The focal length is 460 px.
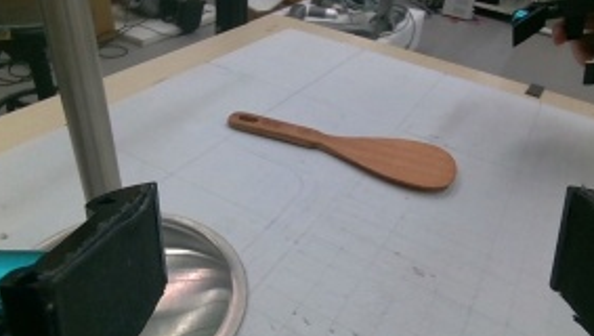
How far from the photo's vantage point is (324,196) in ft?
1.23

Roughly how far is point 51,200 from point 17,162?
0.06 meters

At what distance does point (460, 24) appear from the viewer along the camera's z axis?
3.13 m

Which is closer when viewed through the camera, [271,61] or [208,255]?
[208,255]

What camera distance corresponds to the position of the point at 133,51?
2177 mm

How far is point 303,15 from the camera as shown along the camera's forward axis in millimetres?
2171

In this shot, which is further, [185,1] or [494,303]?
[185,1]

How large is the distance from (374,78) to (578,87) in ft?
7.48

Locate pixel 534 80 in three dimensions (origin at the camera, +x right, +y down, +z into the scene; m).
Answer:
(1.247, -0.458, 2.357)

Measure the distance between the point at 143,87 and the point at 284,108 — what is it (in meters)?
0.17

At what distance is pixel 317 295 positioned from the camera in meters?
0.29

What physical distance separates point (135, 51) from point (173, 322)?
2136 millimetres

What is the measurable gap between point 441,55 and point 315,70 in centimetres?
218.2

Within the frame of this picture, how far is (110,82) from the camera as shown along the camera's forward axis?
54.0 centimetres

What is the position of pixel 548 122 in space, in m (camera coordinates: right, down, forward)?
(0.301, -0.054, 0.534)

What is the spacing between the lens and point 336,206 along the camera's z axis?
365 millimetres

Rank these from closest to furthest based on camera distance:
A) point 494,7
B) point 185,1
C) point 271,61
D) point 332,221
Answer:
1. point 332,221
2. point 271,61
3. point 185,1
4. point 494,7

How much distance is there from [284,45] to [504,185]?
1.222 ft

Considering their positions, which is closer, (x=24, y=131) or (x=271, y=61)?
(x=24, y=131)

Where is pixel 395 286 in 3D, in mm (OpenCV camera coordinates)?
(66, 80, 301)

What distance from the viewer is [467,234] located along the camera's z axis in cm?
35.2

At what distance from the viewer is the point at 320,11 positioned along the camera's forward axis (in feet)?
7.39

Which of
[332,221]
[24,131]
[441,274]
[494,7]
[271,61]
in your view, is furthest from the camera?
[494,7]
